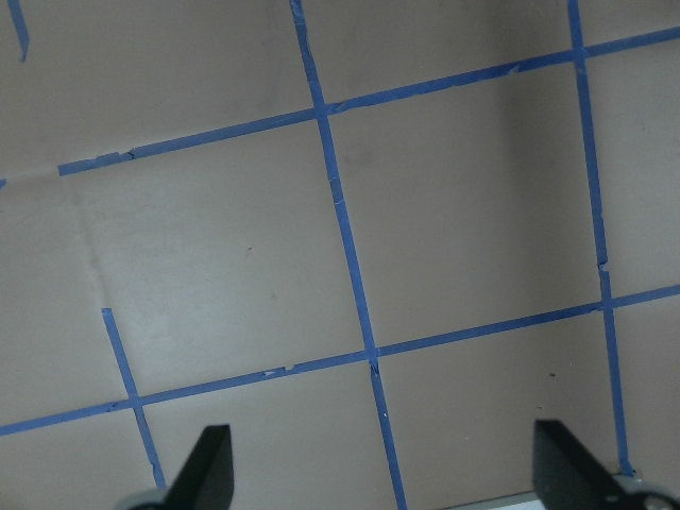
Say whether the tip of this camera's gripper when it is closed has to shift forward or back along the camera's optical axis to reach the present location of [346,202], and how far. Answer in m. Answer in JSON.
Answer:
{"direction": "forward", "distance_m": 0.307}

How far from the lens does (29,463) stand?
0.518m

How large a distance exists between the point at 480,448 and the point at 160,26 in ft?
1.688

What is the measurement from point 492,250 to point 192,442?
363mm

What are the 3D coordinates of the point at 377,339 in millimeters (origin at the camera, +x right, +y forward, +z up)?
(35, 494, -84)

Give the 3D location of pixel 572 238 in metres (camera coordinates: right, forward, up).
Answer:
(0.221, 0.475, 0.016)

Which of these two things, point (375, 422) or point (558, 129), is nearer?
point (558, 129)

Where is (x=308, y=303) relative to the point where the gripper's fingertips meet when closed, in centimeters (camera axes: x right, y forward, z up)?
(-4.5, 32.6, 1.0)

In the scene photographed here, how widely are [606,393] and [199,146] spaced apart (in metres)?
0.473

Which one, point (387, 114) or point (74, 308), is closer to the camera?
point (387, 114)

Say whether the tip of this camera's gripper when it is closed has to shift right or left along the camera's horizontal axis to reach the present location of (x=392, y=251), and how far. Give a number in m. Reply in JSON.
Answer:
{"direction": "right", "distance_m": 0.037}

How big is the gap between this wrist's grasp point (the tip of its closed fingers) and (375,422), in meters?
0.370

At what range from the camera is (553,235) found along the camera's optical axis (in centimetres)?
47.4

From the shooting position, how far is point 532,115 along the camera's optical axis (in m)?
0.452

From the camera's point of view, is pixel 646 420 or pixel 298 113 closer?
pixel 298 113

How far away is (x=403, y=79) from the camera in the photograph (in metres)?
0.446

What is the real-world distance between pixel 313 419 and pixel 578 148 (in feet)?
1.212

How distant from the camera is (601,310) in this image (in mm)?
490

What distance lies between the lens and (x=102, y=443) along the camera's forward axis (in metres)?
0.514

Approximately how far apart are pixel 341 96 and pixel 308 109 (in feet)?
0.106

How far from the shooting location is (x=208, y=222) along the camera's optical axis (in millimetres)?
470

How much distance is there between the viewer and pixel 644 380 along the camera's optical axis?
504 mm

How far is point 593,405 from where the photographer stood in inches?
20.04

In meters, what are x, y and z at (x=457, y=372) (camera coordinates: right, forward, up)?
(0.117, 0.501, -0.119)

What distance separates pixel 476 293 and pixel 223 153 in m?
0.277
